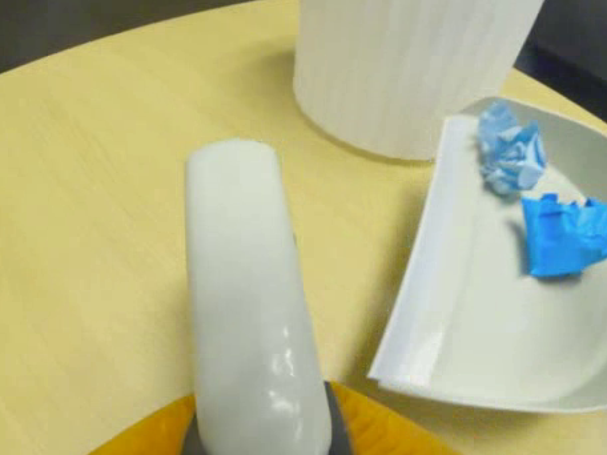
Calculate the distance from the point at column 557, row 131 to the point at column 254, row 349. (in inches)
about 12.3 in

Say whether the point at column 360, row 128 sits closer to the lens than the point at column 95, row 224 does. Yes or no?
no

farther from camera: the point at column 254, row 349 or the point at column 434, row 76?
the point at column 434, row 76

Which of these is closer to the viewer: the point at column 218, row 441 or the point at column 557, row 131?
the point at column 218, row 441

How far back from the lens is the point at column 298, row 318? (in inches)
about 4.9 in

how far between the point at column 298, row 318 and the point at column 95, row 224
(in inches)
about 8.3 in

